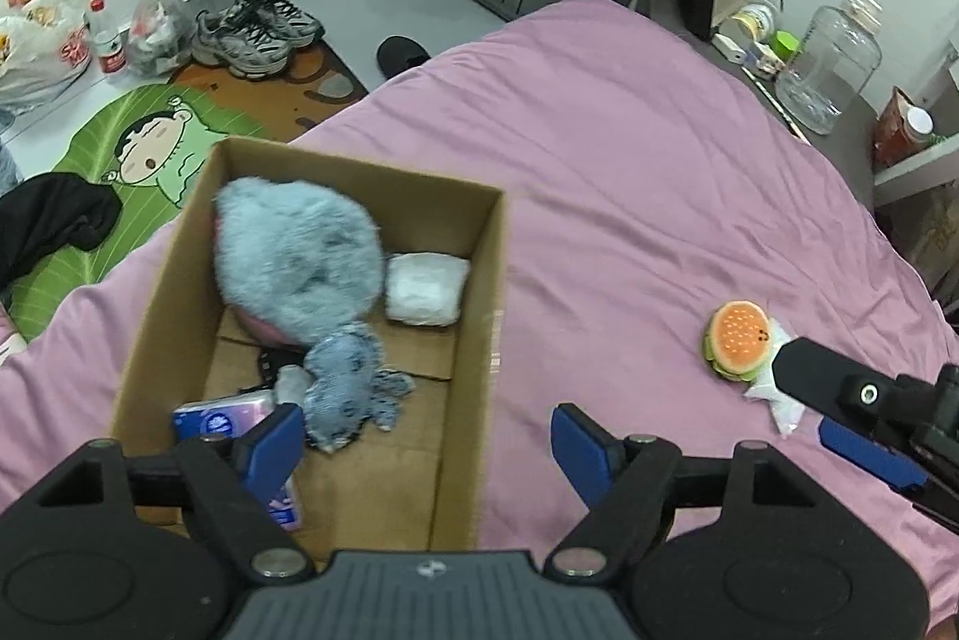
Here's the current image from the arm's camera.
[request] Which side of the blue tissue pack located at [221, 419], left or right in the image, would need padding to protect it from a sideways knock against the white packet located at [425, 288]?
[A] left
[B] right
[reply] B
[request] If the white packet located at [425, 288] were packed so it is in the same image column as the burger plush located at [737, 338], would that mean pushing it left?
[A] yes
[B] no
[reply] B
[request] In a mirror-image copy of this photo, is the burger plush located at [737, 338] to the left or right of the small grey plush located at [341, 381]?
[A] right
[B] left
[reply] B
